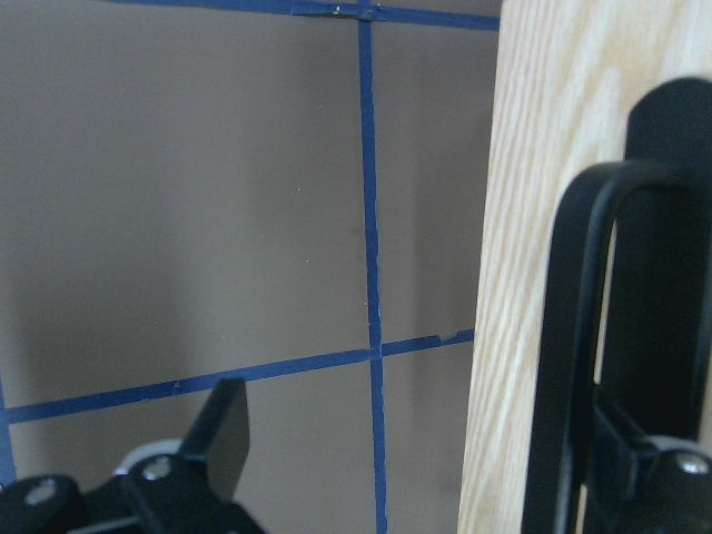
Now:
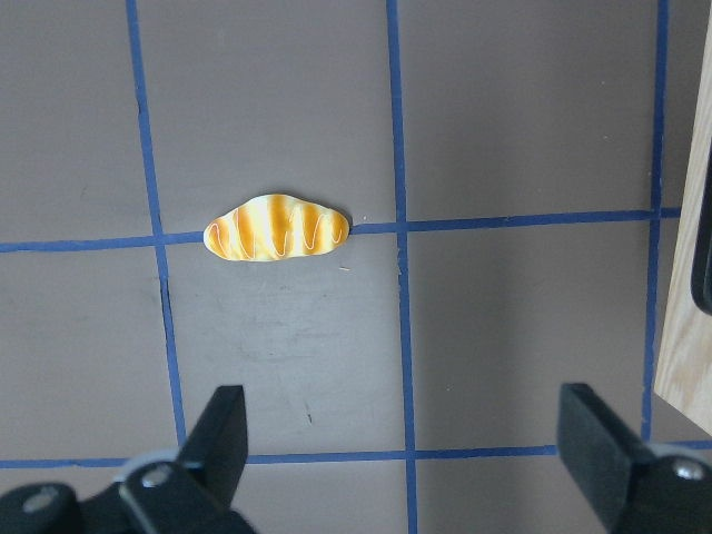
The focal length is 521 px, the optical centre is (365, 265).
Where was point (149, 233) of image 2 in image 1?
out of view
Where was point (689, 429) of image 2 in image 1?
out of view
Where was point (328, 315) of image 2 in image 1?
out of view
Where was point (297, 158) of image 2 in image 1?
out of view
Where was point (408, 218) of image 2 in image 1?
[9, 404]
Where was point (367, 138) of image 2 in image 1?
out of view
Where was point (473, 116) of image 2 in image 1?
[107, 239]
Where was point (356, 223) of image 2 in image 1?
out of view
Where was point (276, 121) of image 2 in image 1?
out of view
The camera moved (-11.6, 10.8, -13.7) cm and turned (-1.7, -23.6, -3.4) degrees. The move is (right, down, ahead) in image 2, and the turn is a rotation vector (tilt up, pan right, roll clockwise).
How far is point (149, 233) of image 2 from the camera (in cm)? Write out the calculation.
In image 1: out of view, so can't triangulate
Depth ≈ 51.4 cm
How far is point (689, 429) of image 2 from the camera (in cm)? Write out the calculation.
In image 1: out of view, so can't triangulate
Depth ≈ 52.9 cm
